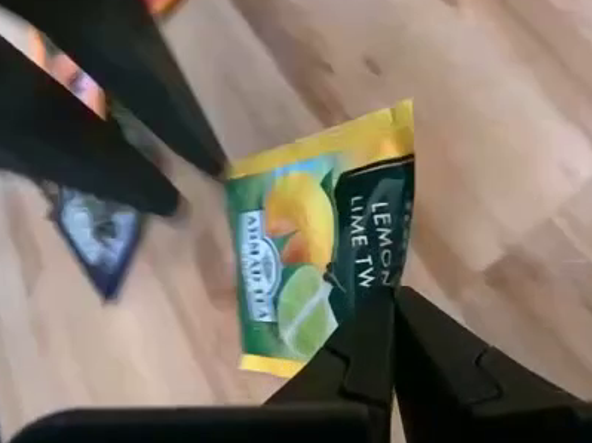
Give me the depth of point (199, 338). I need it in m. No need to be exact. Just the number.
0.17
Which is closest to the camera between point (294, 240) and point (54, 323)?
point (294, 240)
Given point (322, 301) and point (454, 184), return the one farther from the camera.
point (322, 301)
